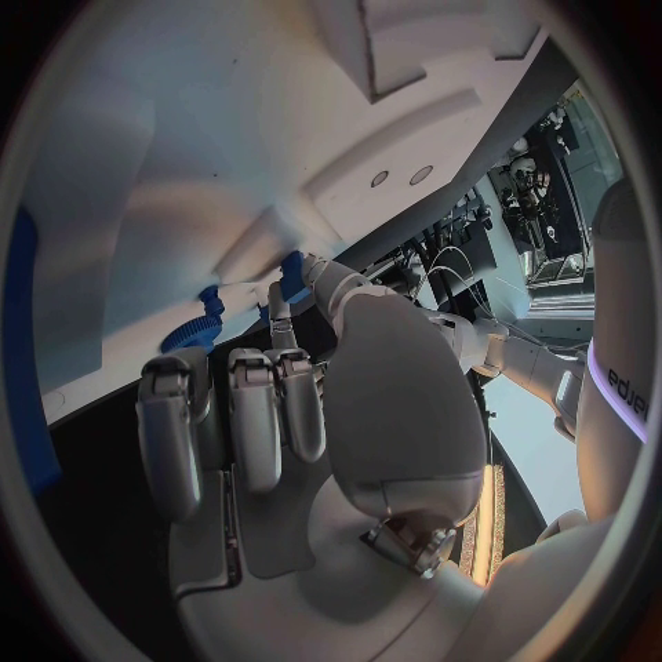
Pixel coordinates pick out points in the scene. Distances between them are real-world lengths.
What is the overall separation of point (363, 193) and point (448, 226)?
1.419 meters

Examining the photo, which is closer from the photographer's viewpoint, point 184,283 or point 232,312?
point 184,283

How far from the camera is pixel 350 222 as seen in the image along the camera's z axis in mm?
139

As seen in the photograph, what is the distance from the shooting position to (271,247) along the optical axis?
10.4cm

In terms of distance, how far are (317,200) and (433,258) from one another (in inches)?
28.46

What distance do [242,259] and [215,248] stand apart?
16 millimetres

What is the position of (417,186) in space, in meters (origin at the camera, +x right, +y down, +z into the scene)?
(0.081, -0.102, 0.134)

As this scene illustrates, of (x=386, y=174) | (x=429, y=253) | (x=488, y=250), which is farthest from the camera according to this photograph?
(x=488, y=250)

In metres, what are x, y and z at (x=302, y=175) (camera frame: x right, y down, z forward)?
(-0.011, -0.059, 0.076)

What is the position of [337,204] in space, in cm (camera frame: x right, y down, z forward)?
(0.7, -6.0, 10.1)

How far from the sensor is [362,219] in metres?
0.146

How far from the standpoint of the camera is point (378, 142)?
7.1cm

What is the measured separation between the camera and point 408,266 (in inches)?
56.73

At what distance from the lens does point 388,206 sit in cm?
14.5

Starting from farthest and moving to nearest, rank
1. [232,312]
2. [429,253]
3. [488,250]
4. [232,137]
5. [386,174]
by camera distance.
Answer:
[488,250] → [429,253] → [232,312] → [386,174] → [232,137]

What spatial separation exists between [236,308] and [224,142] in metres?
0.162

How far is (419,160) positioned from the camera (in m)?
0.092

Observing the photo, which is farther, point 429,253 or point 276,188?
point 429,253

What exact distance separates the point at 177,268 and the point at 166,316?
47 millimetres

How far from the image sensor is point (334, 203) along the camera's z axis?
9.8cm

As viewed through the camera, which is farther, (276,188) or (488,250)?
(488,250)

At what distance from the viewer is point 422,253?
65.0 centimetres

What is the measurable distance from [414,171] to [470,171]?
9.07 inches
